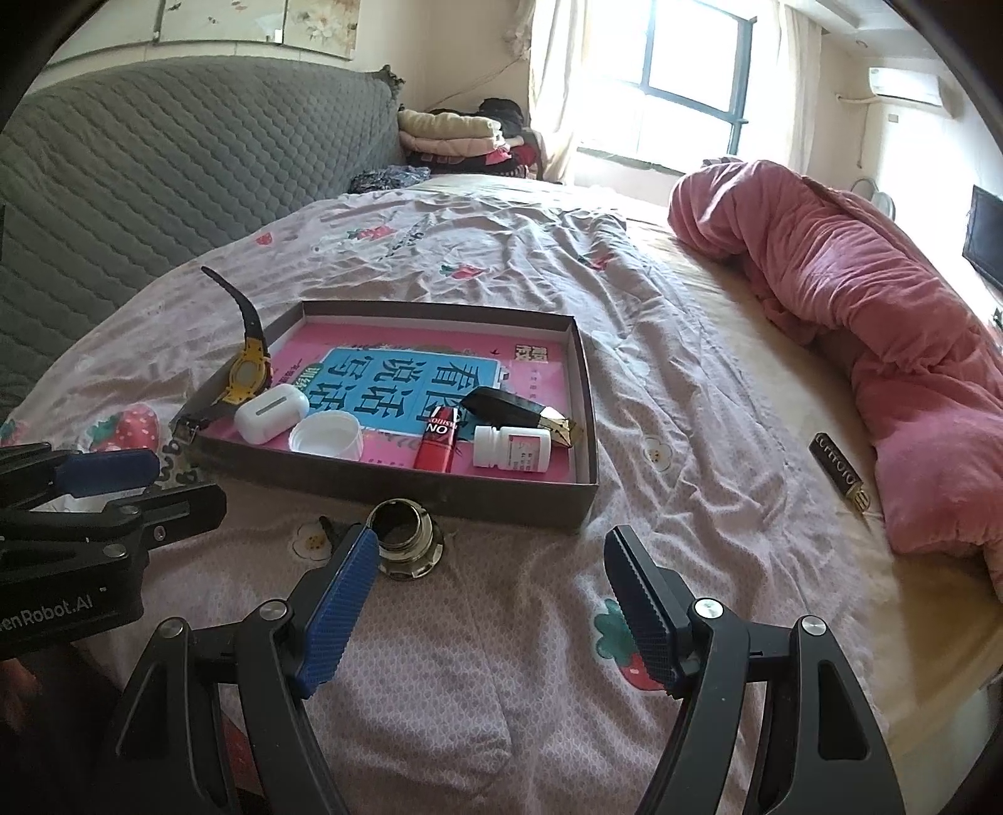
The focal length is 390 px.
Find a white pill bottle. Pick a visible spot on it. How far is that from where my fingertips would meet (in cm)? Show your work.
Where the fingertips would meet: pixel (498, 536), depth ~ 12.9 cm
White pill bottle: pixel (509, 448), depth ~ 23.4 cm
Ahead = object depth - fingertip depth = 23.4 - 12.9 = 10.5 cm
Right of the fingertips ~ 0.8 cm
Down from the fingertips ~ -2.5 cm
Distance = sqrt(ahead**2 + right**2 + down**2) = sqrt(10.5**2 + 0.8**2 + (-2.5)**2) = 10.8 cm
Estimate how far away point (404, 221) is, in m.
0.723
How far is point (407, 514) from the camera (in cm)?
19.9
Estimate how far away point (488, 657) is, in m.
0.170
